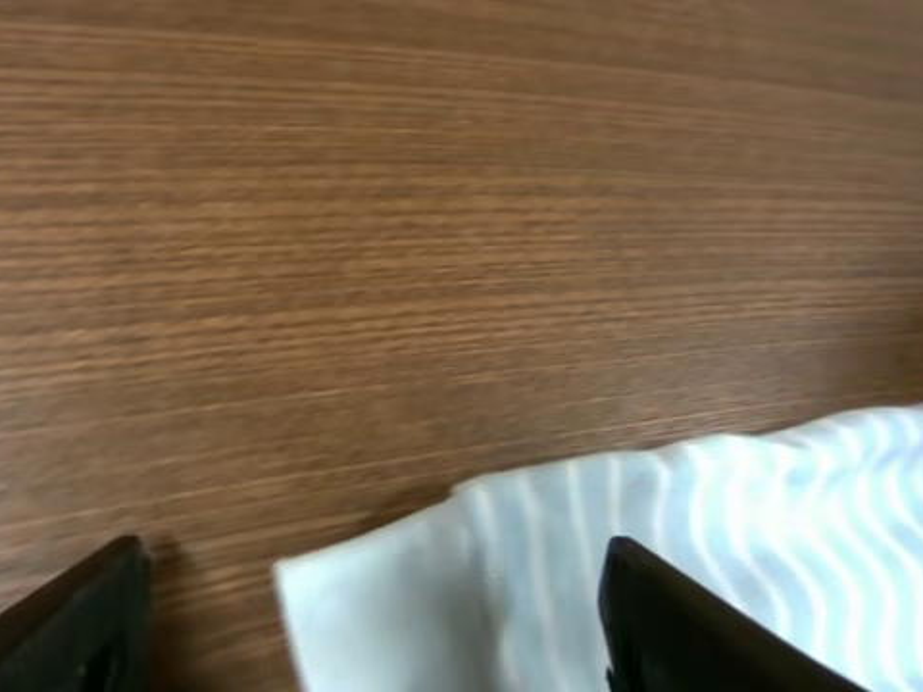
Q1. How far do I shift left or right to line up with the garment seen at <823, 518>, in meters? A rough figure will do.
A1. From here, 0.10 m right.

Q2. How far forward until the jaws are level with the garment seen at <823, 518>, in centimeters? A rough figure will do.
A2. Still 4 cm.

